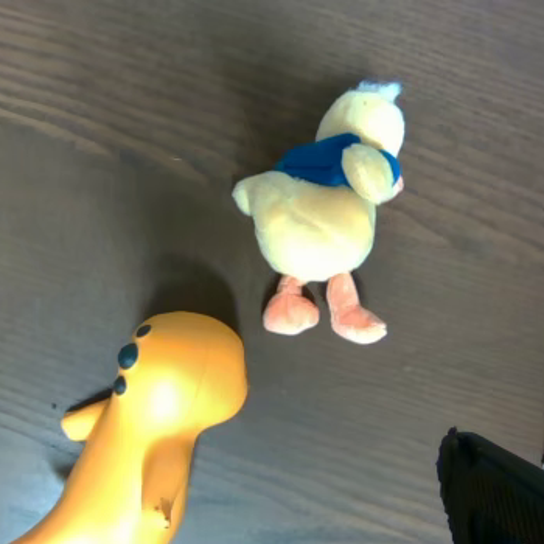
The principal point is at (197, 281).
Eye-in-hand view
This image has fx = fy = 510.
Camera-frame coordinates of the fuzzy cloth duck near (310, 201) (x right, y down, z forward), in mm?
(56, -40, 255)
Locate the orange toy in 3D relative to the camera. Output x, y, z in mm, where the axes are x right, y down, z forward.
(-38, 105, 221)
